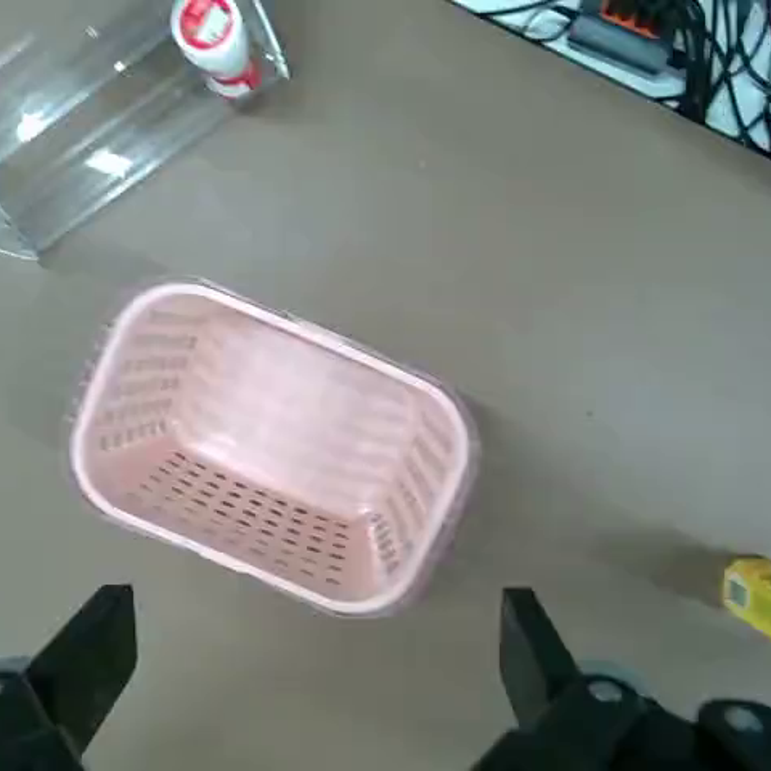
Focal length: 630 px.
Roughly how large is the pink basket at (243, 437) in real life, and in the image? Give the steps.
True size: about 29.2 cm
Edges: (94, 373), (452, 523)
Apparent size = sqrt((452 - 94)^2 + (523 - 373)^2) = 388 px
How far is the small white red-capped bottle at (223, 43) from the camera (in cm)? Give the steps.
True size: about 5.3 cm
Edges: (185, 55), (248, 36)
Apparent size = sqrt((248 - 185)^2 + (55 - 36)^2) = 66 px
Depth = focal length * true size / apparent size = 630 * 5.3 / 66 = 50.6 cm
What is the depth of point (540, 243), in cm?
61.9
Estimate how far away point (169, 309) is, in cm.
49.9
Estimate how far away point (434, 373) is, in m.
0.64
